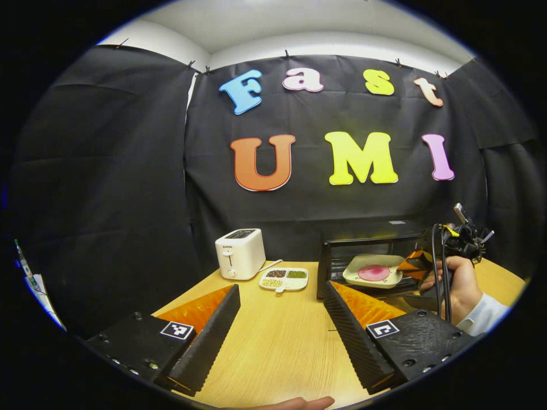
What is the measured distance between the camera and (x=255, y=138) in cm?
87.6

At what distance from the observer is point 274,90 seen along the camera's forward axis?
848mm

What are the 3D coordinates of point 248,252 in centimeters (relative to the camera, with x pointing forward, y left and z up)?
(57.3, 8.2, -17.6)

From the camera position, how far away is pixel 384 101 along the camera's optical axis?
0.74 m

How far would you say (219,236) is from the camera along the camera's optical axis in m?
0.91

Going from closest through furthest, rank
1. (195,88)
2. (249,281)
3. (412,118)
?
(249,281)
(412,118)
(195,88)

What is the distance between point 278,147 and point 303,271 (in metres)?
0.65

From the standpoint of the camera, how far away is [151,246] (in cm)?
68.4

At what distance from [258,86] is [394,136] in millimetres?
826

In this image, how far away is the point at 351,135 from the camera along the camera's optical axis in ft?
2.65

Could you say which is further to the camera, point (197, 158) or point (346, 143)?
point (197, 158)

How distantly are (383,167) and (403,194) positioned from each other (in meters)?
0.18

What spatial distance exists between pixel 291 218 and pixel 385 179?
0.52 m

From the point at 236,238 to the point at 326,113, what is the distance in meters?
0.82

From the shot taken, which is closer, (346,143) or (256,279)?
(256,279)

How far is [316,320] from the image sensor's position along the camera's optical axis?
330mm

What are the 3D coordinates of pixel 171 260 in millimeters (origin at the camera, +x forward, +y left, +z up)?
(763, 512, -307)

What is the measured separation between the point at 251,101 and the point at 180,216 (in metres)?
0.81

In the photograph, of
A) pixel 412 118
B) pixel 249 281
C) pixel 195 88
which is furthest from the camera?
pixel 195 88

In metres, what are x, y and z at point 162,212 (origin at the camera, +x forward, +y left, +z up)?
(0.757, 0.536, -0.039)

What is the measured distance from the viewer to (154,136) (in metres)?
0.70

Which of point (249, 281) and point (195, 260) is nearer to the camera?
point (249, 281)

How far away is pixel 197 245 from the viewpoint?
0.92 meters
